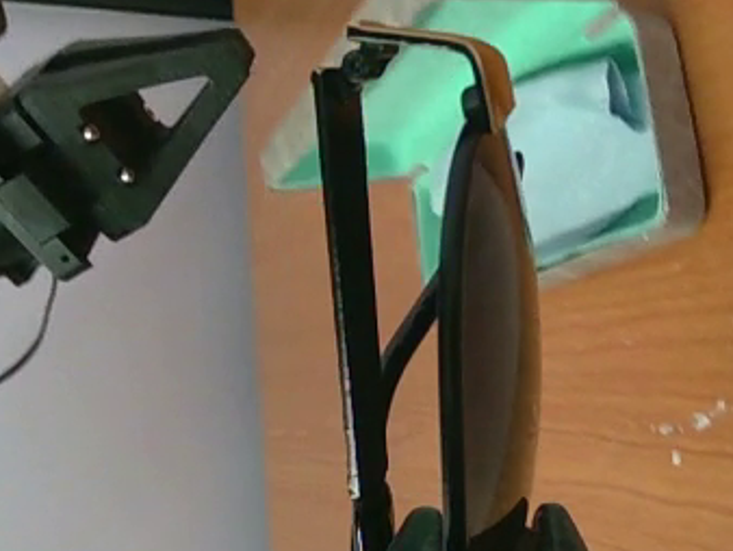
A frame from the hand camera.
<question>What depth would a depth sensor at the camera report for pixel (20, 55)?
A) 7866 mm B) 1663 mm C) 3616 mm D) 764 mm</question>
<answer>D</answer>
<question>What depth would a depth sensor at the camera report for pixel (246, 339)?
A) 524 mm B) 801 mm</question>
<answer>B</answer>
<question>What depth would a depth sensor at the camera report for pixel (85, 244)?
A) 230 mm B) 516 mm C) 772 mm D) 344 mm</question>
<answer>D</answer>
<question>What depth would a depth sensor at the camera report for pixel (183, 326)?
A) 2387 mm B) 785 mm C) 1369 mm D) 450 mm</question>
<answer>B</answer>
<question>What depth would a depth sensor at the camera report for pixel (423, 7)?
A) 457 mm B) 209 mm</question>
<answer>B</answer>
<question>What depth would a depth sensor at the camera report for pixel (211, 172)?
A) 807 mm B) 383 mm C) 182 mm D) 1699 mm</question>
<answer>A</answer>
